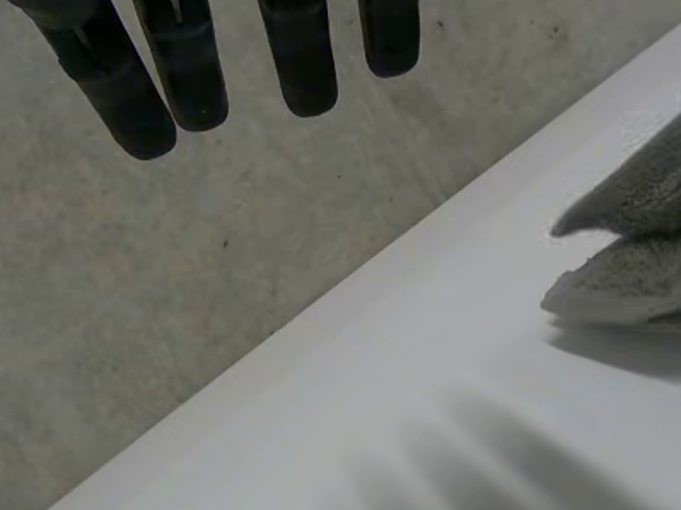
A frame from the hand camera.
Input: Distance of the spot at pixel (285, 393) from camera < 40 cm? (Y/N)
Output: N
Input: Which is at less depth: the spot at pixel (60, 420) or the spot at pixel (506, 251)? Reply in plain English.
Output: That's the spot at pixel (506, 251).
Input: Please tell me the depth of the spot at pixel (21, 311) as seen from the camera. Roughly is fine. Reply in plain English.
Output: About 64 cm from the camera.
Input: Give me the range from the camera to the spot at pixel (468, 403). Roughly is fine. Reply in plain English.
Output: Estimated at 32 cm.
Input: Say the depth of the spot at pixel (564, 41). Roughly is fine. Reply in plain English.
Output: It's roughly 73 cm from the lens.
